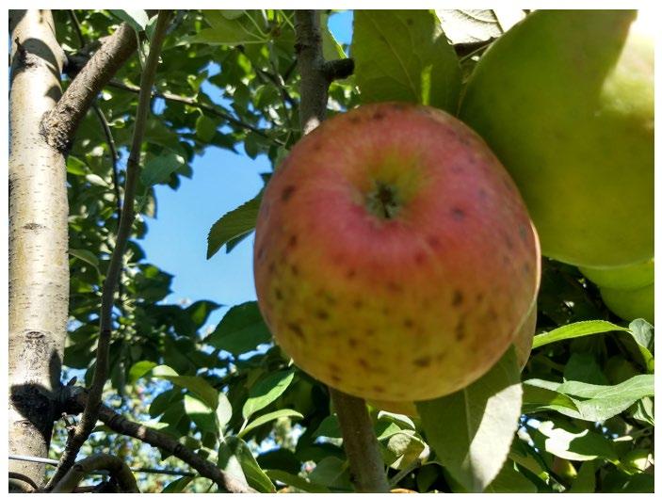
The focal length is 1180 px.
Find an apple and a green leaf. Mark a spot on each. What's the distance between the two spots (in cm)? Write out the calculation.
Apple: at (395, 255), depth ≈ 30.9 cm
Green leaf: at (476, 424), depth ≈ 35.0 cm
Gap across the image ≈ 5.7 cm
Depth gap = 35.0 - 30.9 = 4.1 cm
Distance = sqrt(gap across the image^2 + depth gap^2) = sqrt(5.7^2 + 4.1^2) = 7.0 cm
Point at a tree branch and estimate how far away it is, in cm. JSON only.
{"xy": [310, 120], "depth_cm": 37.5}
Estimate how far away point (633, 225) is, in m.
0.355
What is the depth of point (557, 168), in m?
0.349
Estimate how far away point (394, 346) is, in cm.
31.2
